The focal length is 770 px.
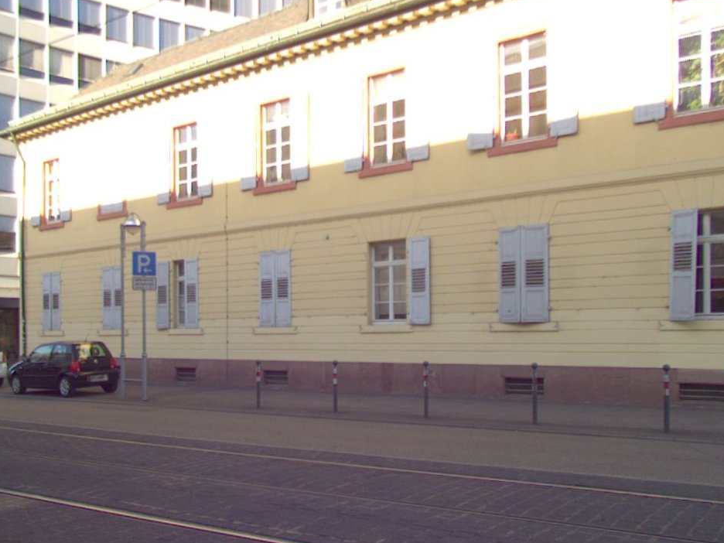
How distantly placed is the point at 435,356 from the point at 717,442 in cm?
771

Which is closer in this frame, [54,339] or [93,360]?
[93,360]

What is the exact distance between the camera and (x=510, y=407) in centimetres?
1561

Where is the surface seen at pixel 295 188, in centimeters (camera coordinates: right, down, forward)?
(-181, -214, 2064)

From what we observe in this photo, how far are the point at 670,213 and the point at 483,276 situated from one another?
3.92m

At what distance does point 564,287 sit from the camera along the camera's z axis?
54.3ft

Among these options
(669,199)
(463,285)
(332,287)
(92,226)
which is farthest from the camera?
(92,226)

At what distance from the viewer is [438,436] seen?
1175cm

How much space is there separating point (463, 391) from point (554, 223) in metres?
4.04

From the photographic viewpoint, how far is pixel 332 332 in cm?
1971

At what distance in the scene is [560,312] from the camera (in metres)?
16.6

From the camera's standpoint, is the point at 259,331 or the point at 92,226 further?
the point at 92,226

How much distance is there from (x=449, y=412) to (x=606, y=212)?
510cm

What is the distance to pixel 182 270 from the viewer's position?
23666mm

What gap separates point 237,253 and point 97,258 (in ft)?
21.1

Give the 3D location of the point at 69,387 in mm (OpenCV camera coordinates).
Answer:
(-7610, 2930, 19289)

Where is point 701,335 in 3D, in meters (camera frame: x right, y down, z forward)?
(6.28, 1.19, 15.08)

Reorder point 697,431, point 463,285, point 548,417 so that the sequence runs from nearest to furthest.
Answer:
point 697,431 < point 548,417 < point 463,285

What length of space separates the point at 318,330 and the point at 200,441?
31.2 feet

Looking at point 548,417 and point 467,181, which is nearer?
point 548,417

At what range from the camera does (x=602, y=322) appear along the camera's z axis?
1606 cm

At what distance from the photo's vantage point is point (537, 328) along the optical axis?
16747 millimetres

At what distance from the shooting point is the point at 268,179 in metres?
22.0
